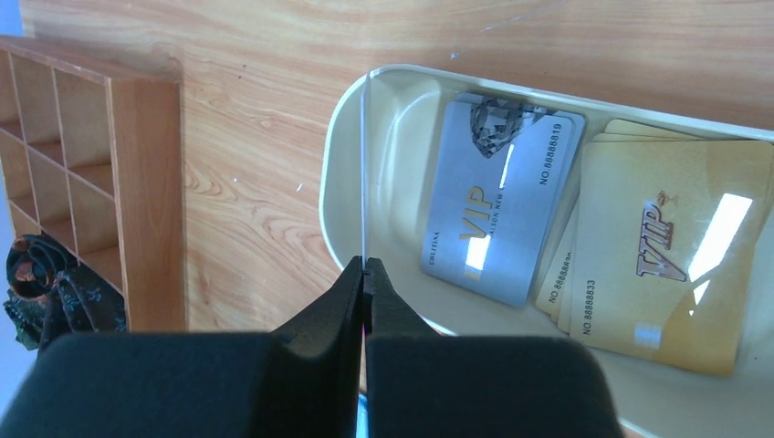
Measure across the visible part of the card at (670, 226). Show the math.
Physical size ≈ 8.4 cm
Edges: (656, 360), (679, 144)
Apparent size = √((679 − 656)² + (360 − 144)²) = 217 px
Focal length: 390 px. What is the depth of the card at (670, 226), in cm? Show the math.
Depth = focal length × physical size / apparent size = 390 × 8.4 / 217 = 15.1 cm
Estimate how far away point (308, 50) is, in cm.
22.5
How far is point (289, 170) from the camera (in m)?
0.254
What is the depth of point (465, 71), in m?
0.179
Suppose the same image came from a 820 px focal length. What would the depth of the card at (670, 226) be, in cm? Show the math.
Depth = focal length × physical size / apparent size = 820 × 8.4 / 217 = 31.7 cm
